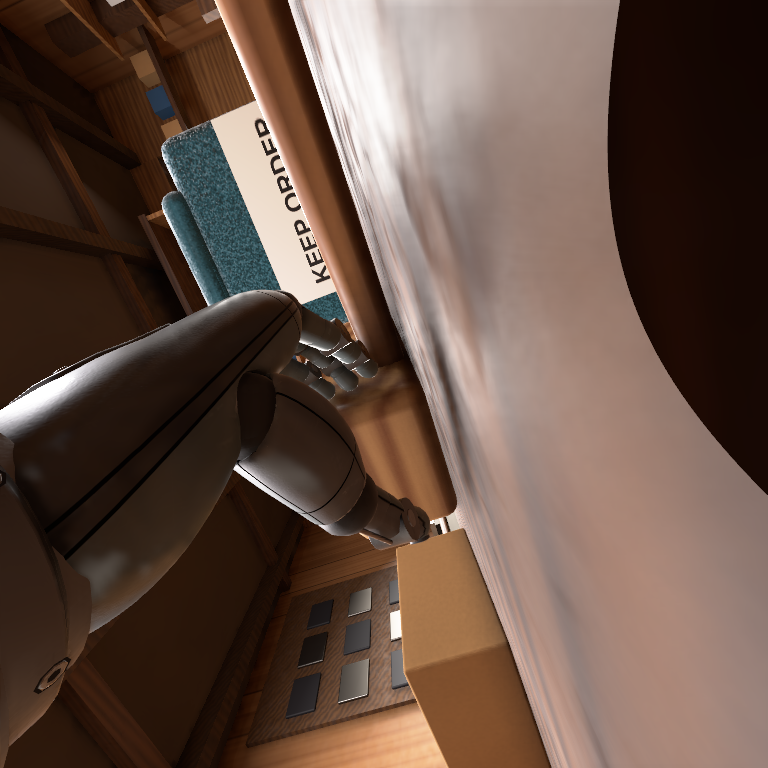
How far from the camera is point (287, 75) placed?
0.518ft

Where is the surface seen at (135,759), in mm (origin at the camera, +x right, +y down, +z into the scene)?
(-1349, 2039, 1602)

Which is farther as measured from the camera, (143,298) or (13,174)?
(143,298)

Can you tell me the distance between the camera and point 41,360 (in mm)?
1910

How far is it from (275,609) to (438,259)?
420.6cm

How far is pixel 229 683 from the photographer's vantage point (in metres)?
2.241

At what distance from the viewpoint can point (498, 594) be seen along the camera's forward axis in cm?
20.8

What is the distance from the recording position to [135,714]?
1757 mm

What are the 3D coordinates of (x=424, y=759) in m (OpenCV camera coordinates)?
(0.245, 2.271, 1.784)

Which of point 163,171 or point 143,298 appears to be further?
point 163,171

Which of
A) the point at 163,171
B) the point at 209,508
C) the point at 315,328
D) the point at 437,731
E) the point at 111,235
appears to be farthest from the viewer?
the point at 163,171

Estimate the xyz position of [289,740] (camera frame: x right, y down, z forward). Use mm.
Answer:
(-673, 2537, 2100)

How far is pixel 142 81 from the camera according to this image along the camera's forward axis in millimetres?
2916

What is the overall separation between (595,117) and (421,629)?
0.465m

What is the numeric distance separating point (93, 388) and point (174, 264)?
375.6 centimetres

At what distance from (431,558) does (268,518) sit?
383.7 cm

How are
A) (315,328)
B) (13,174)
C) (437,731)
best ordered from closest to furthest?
(315,328)
(437,731)
(13,174)

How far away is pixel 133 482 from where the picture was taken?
0.052 meters

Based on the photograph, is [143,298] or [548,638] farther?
[143,298]

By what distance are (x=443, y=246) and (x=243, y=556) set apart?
3.794 meters

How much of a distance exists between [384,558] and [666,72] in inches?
153.34

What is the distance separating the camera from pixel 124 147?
10.450ft

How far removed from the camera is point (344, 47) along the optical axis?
0.218 ft
